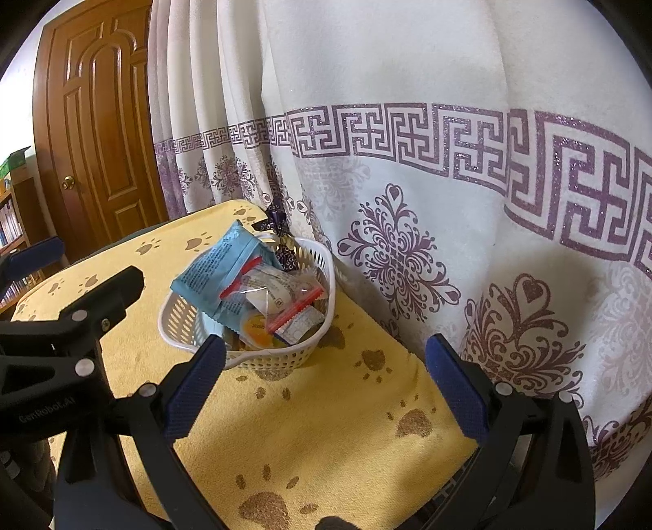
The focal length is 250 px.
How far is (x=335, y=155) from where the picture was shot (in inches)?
8.67

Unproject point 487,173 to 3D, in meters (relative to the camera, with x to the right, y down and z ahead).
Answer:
(0.101, -0.057, 0.121)

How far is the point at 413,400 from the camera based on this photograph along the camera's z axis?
0.184 m

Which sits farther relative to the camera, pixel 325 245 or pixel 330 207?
pixel 325 245

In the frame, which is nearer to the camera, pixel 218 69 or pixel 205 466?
pixel 205 466

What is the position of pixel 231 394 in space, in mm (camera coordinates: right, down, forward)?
(-90, 125, 212)

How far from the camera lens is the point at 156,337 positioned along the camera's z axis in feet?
0.867

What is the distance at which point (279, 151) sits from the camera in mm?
363

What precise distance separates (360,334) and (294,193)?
24.3 cm

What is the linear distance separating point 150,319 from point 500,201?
407 millimetres

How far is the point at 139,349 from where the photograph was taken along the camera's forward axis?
0.246 m

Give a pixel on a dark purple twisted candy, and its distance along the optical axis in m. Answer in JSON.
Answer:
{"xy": [283, 245], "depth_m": 0.287}

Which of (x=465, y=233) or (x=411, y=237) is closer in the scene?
(x=465, y=233)

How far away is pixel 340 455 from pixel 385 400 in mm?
62

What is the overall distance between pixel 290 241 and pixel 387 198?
132mm

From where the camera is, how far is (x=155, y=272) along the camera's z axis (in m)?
0.380

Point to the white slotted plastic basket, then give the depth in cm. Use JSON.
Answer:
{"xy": [179, 322], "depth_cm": 22.0}

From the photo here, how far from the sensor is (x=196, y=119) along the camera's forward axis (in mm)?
626

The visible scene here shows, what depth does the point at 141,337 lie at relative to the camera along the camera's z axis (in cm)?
26.1
